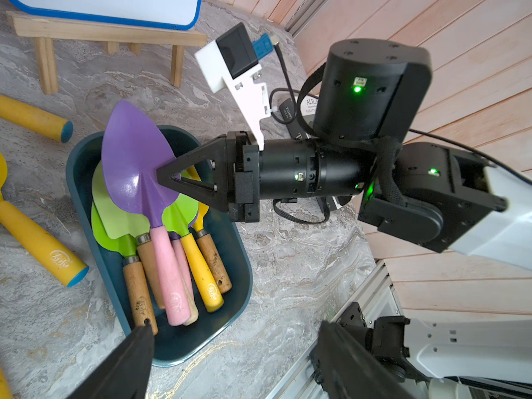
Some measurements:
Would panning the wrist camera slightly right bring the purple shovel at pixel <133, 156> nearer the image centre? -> no
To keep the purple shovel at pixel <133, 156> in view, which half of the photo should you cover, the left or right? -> right
